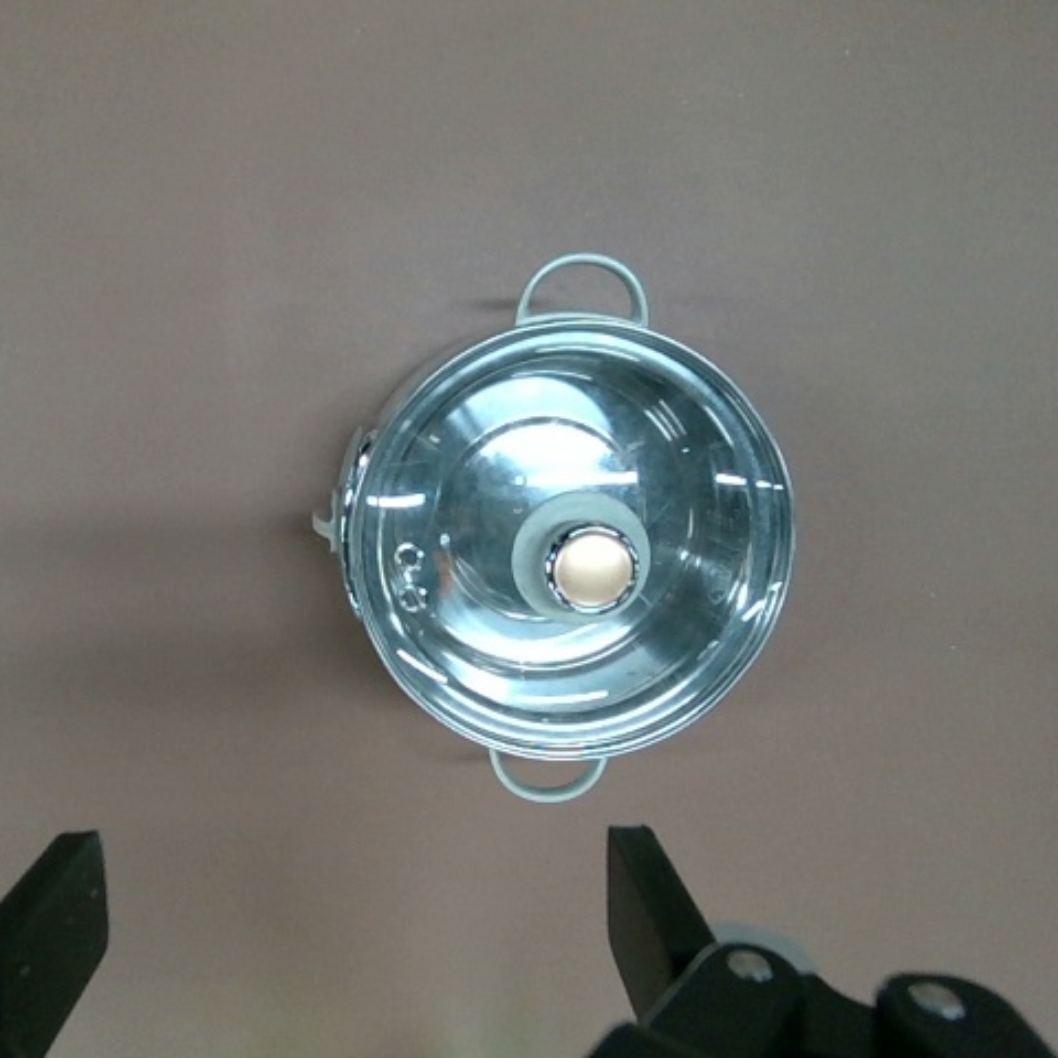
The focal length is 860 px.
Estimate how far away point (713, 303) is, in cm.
57.1
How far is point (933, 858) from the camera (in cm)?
63.4
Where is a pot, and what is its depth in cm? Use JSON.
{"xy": [578, 558], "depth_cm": 40.9}
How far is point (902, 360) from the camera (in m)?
0.58
